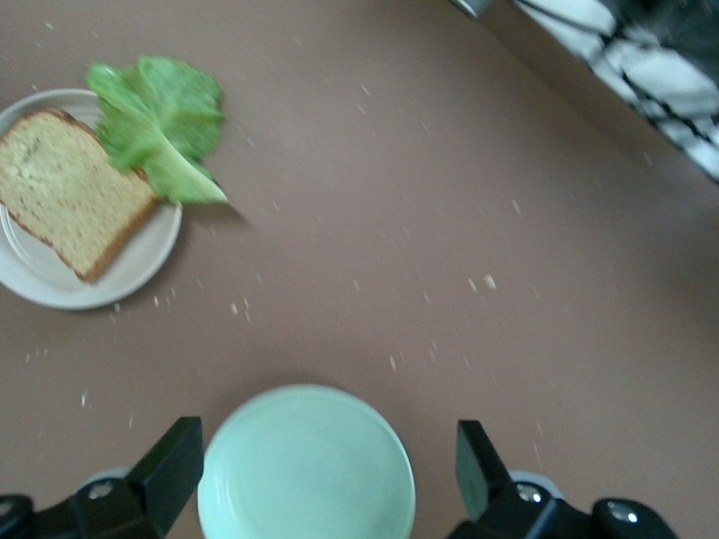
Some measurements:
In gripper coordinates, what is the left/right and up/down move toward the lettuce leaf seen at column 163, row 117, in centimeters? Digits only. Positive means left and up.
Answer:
[16.9, 17.3]
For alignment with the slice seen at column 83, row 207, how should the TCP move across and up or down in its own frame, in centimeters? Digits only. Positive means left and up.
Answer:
[24.3, 9.1]
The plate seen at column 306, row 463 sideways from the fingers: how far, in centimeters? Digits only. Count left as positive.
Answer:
4.1
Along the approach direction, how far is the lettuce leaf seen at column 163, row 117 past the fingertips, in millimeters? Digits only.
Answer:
255
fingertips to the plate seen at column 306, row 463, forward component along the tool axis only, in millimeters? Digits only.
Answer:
235
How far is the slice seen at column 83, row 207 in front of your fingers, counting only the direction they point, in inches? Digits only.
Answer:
9.7
